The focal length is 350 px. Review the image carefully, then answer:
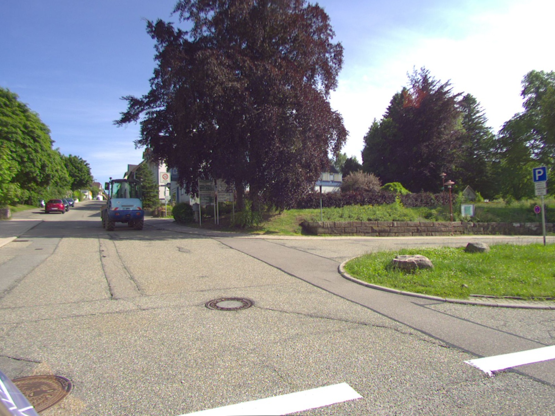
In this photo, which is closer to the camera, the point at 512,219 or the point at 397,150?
the point at 512,219

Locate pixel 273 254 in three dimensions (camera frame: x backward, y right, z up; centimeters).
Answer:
(-1031, -12, -134)

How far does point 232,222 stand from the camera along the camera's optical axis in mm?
19171

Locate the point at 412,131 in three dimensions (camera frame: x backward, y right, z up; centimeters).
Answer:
(-6391, 2487, 1361)

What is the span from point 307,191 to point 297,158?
6.51ft

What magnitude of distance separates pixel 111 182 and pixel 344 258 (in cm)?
1432

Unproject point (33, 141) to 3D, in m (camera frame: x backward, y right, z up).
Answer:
(-31.70, -22.61, 5.98)

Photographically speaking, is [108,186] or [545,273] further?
[108,186]

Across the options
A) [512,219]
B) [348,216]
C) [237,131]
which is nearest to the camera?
[237,131]

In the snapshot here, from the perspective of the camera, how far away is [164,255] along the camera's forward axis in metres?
9.85

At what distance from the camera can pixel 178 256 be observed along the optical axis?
31.4ft

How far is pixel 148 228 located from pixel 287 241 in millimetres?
8633

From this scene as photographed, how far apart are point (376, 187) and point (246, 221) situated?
27107mm

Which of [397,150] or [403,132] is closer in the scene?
[397,150]

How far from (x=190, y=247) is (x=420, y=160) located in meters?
55.3

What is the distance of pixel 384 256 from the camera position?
9.02m

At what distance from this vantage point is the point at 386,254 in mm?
9340

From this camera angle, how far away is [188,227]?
742 inches

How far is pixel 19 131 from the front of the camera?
29.4 m

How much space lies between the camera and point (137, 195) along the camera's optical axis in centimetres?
1895

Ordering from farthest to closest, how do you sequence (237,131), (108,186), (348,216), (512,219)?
(512,219) > (348,216) > (108,186) > (237,131)

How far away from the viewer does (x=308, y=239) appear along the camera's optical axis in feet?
49.1

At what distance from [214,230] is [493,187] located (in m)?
81.3
